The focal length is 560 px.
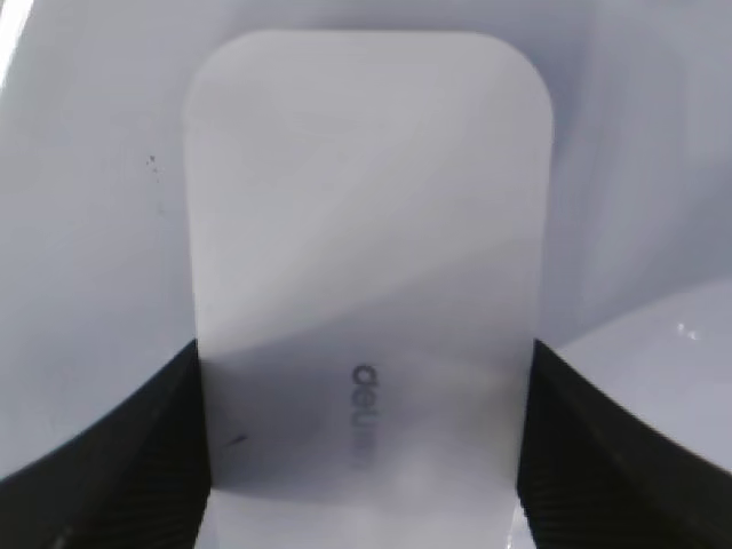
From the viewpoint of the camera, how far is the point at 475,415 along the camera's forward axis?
0.102m

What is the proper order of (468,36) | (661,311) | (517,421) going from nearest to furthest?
(468,36) < (517,421) < (661,311)

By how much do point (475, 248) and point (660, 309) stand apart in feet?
0.198

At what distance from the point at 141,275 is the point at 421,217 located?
0.072m

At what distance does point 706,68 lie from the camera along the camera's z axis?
0.109 meters

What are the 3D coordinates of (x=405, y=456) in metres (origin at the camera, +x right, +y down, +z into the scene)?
(0.007, 0.038, 0.105)

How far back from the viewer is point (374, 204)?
90 millimetres

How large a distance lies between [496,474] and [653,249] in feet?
0.192

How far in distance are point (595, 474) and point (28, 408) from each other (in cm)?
13.5

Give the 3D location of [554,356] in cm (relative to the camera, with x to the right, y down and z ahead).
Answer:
(3.5, 1.9, 10.5)

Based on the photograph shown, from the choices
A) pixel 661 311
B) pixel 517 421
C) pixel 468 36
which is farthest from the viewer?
pixel 661 311

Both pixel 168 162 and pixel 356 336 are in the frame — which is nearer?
pixel 356 336

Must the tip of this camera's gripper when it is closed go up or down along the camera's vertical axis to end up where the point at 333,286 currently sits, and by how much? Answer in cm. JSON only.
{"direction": "up", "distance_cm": 2.0}

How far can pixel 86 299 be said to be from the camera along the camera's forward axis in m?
0.132

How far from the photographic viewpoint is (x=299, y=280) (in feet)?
0.307

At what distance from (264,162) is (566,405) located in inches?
2.40

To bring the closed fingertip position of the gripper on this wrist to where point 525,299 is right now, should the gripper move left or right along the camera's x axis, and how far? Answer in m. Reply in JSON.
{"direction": "right", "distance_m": 0.028}

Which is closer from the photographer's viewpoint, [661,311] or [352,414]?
[352,414]

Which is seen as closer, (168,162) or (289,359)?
(289,359)

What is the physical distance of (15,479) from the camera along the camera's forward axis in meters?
0.071

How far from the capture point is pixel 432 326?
9.6 centimetres

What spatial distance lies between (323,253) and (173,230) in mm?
48

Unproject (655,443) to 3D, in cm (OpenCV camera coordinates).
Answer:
(4.0, 2.6, 7.9)

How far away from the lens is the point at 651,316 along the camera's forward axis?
0.417 ft

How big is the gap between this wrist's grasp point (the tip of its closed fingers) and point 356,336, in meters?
0.027

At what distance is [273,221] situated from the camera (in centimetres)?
9.1

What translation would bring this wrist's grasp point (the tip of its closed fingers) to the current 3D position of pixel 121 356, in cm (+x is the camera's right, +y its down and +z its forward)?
(-5.8, -0.1, 1.5)
